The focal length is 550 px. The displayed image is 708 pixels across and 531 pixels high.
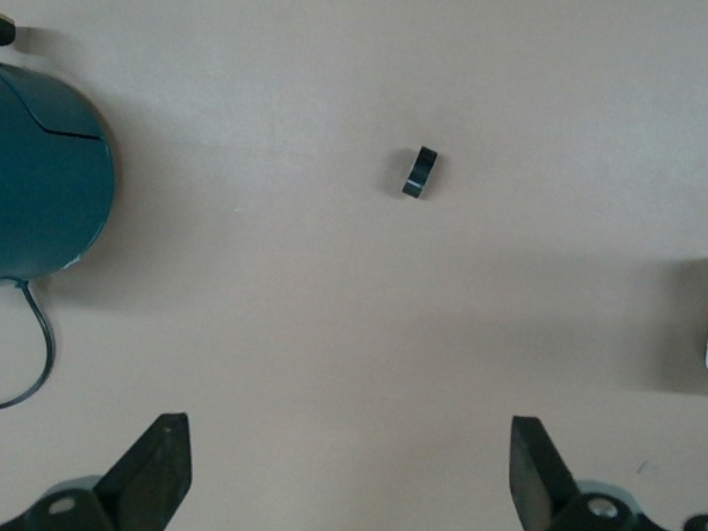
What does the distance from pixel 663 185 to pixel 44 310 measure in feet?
2.380

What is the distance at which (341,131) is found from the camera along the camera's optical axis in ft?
1.983

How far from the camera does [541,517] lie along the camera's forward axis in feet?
0.400

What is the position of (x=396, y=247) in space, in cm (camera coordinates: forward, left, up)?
(62.0, -4.9, 2.1)

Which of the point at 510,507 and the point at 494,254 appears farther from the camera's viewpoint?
the point at 510,507

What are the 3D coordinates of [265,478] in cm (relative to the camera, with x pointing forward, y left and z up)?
(66.8, 10.5, -25.4)

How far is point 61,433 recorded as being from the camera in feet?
2.203

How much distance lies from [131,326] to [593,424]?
1.822 ft

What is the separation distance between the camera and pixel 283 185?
0.616 metres

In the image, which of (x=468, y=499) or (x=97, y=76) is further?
(x=468, y=499)

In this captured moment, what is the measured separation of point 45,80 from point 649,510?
839 millimetres

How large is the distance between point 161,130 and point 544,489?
0.593 metres

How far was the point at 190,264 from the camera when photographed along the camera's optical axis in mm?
634

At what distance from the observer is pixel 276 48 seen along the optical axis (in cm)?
59.4

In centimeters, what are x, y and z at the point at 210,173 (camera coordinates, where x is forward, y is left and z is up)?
(61.8, 16.0, 10.3)

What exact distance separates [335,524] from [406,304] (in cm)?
28.4

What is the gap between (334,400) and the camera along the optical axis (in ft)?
2.131

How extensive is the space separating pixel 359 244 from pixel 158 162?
0.243m

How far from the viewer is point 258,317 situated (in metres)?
0.640

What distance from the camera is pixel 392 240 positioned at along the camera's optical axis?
619 millimetres
